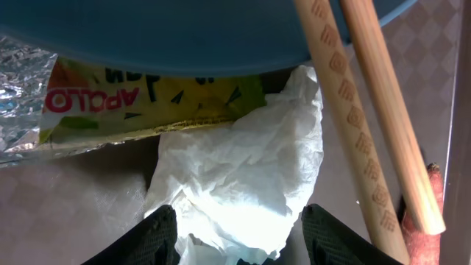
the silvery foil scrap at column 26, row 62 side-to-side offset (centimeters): 7 to the left
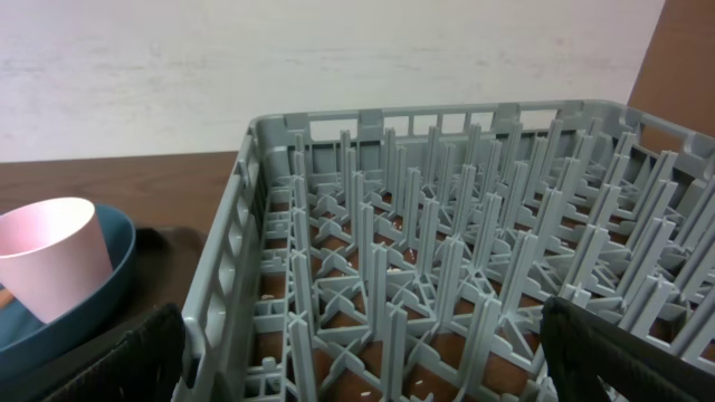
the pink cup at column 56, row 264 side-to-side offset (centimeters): 21 to the left
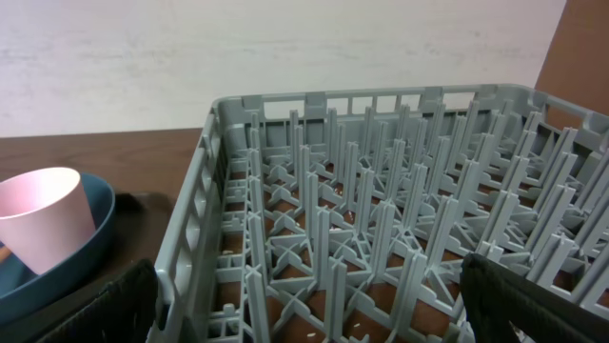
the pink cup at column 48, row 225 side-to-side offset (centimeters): 21 to the left
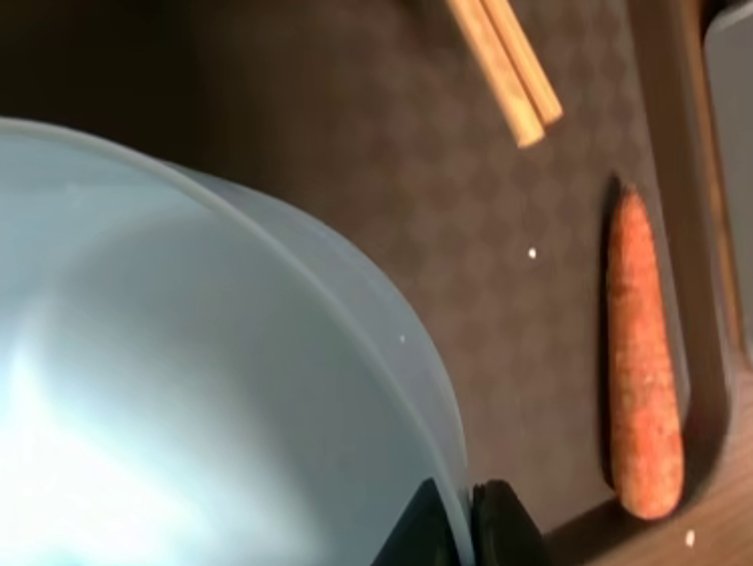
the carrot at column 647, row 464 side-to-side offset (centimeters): 7 to the right
